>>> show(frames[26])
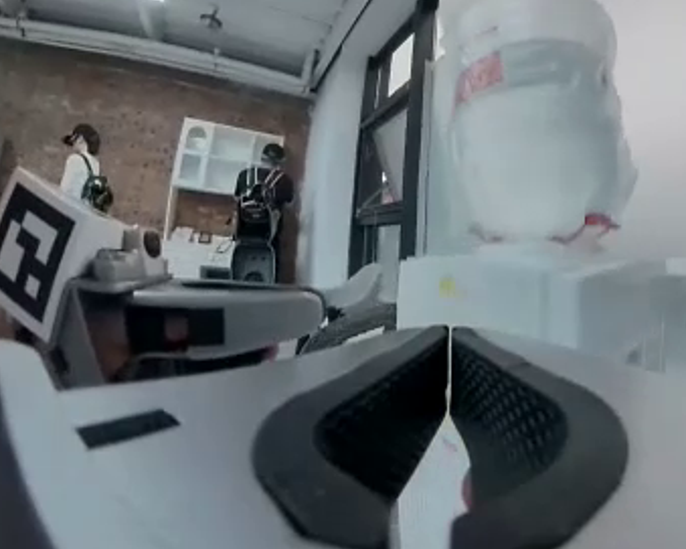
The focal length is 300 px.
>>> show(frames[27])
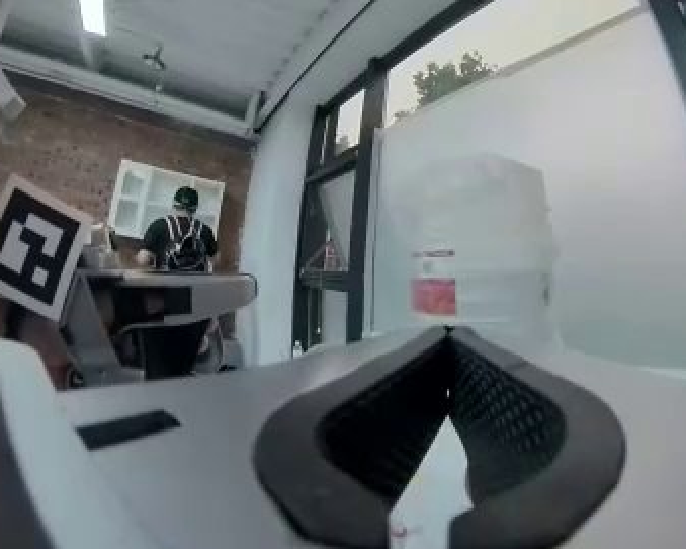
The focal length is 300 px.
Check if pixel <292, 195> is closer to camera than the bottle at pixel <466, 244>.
No
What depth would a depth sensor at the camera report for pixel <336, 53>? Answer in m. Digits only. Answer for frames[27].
1.86
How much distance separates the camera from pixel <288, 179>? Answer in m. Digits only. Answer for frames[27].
2.55
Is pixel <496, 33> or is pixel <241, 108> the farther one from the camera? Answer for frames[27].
pixel <241, 108>
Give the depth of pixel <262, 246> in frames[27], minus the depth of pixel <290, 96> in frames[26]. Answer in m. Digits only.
-0.67
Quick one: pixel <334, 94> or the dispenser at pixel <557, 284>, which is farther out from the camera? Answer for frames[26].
pixel <334, 94>
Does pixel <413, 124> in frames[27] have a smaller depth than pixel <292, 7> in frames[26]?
Yes
